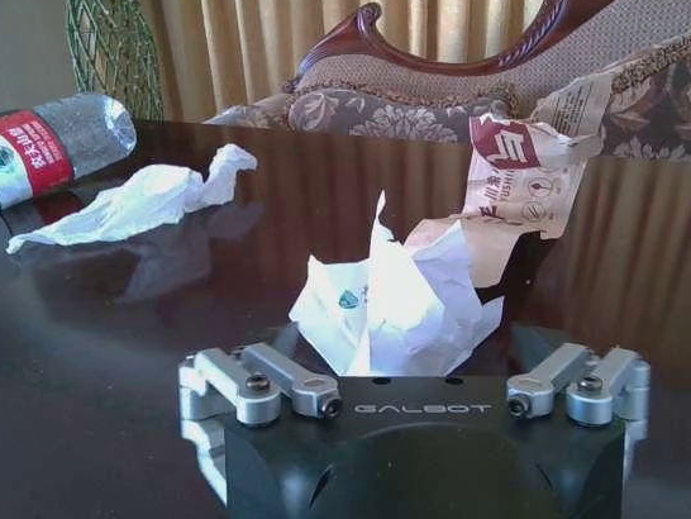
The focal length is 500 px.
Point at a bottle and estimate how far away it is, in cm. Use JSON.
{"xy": [39, 147], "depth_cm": 37.1}
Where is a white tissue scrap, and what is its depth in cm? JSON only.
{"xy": [155, 198], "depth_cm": 31.9}
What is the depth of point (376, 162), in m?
0.438
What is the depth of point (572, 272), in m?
0.269
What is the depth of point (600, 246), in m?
0.293
